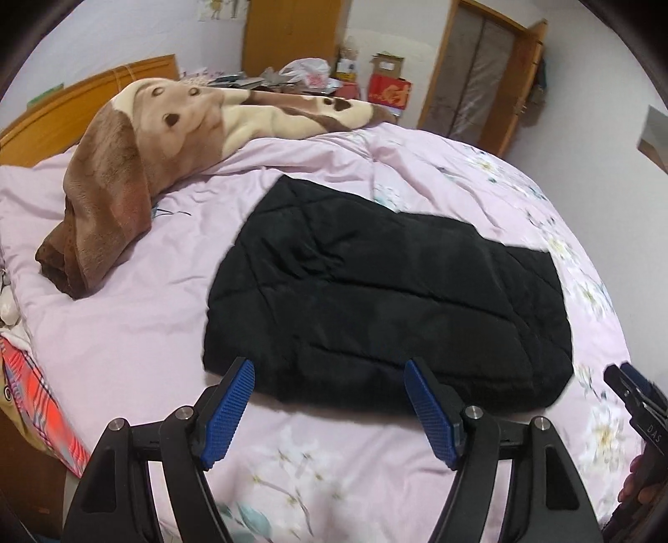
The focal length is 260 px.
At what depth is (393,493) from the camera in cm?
17.8

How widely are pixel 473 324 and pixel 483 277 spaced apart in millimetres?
55

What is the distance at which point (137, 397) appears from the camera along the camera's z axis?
0.21 meters

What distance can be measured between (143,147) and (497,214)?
78.1 centimetres

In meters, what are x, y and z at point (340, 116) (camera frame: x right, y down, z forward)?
(0.030, -0.569, 0.696)

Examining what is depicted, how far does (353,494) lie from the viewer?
0.580 ft

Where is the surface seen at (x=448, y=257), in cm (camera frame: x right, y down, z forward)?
(12.2, -3.7, 24.7)

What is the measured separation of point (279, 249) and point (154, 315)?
19.8 centimetres

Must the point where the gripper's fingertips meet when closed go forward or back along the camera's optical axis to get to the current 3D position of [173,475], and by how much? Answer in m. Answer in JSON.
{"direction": "back", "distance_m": 0.084}

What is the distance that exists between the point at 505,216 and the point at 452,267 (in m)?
0.43

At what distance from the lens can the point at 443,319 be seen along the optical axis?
0.22m

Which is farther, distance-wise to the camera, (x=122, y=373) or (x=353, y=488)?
(x=122, y=373)

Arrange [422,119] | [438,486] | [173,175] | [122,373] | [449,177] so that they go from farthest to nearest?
[422,119], [449,177], [173,175], [122,373], [438,486]

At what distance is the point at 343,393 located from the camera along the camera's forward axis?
0.21 meters

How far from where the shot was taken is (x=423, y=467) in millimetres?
193

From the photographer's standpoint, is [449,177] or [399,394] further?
[449,177]

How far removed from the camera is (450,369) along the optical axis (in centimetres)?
20.2

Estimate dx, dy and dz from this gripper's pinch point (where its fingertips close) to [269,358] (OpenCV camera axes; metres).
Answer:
(-0.051, 0.020, 0.074)

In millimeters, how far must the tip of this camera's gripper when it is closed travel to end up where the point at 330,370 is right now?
79

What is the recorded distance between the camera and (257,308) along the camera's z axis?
0.22 m

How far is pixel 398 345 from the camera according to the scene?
0.21m

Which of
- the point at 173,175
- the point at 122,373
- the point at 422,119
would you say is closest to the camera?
the point at 122,373

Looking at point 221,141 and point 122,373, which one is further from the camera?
point 221,141

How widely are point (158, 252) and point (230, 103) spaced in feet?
1.45

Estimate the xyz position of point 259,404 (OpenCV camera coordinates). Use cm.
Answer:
(-7.1, 11.1, 23.0)

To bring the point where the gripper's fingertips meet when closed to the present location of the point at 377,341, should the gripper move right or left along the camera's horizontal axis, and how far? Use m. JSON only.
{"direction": "right", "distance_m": 0.039}

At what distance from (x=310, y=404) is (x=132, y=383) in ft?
0.68
